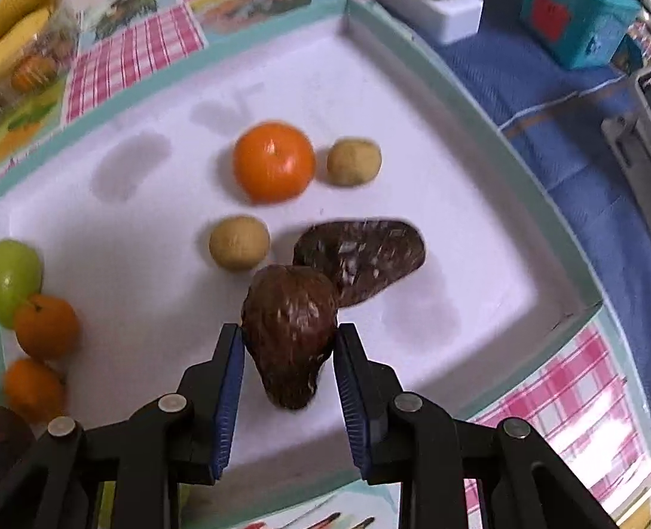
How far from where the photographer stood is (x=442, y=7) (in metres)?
0.20

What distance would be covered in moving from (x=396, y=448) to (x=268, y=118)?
0.591 ft

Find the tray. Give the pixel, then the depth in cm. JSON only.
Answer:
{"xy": [466, 163], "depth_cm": 17.8}

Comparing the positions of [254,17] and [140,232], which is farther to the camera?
[254,17]

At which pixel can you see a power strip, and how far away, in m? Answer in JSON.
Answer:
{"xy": [428, 13], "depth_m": 0.209}

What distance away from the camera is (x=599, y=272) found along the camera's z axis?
0.519ft

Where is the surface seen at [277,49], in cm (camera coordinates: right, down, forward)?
(-2.9, -13.9, 20.7)

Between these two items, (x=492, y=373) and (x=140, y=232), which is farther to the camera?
(x=140, y=232)

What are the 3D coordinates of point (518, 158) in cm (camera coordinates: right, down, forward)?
(9.1, -4.7, 14.9)

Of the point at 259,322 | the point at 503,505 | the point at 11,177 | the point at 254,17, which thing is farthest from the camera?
the point at 254,17

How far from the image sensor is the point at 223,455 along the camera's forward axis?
79mm

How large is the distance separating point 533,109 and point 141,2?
1.255 ft

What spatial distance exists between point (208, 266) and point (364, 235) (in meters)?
0.08

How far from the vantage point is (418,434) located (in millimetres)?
74

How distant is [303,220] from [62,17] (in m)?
0.31

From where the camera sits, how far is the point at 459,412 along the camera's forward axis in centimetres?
13.0

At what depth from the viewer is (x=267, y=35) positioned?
0.20 meters

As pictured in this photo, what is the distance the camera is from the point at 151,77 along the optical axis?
18.3 centimetres

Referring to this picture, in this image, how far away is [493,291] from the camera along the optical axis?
15.9 cm

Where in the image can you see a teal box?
(578, 6)
